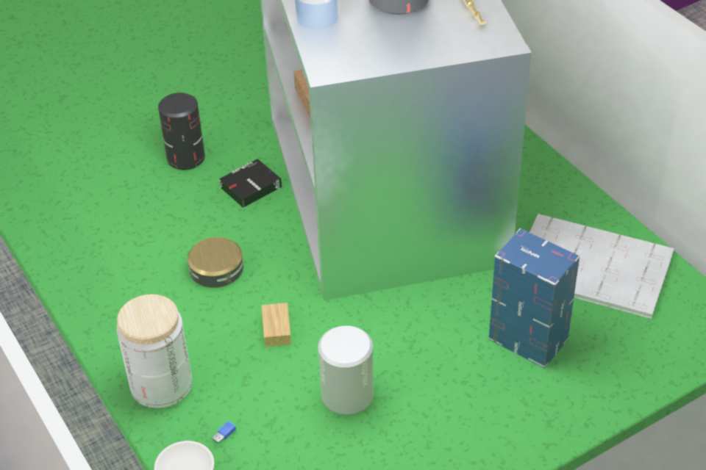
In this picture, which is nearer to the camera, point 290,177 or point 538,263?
point 538,263

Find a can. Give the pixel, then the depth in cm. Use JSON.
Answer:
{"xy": [346, 369], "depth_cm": 165.9}

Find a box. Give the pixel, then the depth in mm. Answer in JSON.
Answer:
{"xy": [532, 297], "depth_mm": 1705}

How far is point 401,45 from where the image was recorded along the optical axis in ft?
5.483

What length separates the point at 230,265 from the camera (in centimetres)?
189.9

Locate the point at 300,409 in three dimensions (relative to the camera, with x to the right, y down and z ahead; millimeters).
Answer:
(-74, 245, 1740)

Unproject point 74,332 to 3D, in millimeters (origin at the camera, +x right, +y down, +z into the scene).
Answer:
(-416, 146, 1855)

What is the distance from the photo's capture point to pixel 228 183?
6.751 ft

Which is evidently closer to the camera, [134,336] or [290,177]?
[134,336]

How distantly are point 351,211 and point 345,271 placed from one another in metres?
0.119

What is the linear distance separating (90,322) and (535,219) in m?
0.718

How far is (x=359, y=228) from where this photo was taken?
180.1cm

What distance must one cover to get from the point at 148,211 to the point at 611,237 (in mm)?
750

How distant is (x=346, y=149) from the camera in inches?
66.69

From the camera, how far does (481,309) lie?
6.129 ft

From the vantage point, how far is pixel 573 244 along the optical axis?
194.9 centimetres

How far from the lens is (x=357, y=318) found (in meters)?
1.861

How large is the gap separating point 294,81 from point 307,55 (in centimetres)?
25.7

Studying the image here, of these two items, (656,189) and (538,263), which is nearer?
(538,263)
